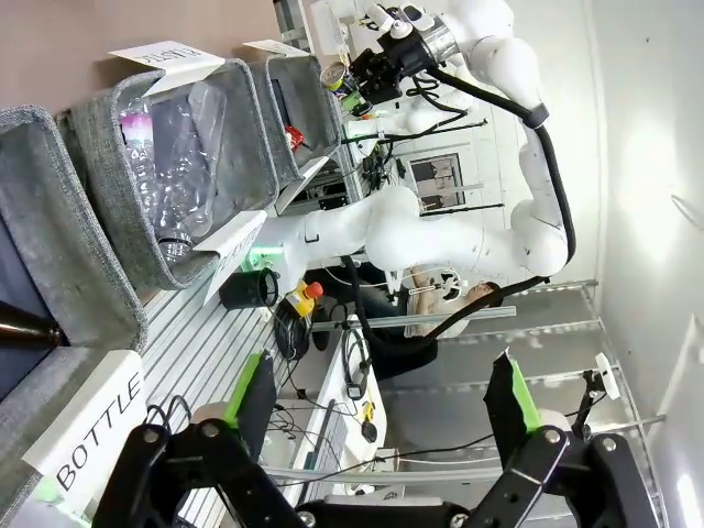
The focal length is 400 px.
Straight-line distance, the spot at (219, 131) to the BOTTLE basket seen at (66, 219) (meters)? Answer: 0.312 m
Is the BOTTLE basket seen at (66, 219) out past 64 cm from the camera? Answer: no
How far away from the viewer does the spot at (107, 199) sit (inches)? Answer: 12.9 in
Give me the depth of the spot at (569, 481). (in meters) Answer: 0.084 m
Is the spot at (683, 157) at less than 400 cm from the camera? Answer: yes
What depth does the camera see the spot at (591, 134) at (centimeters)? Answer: 277.2 cm
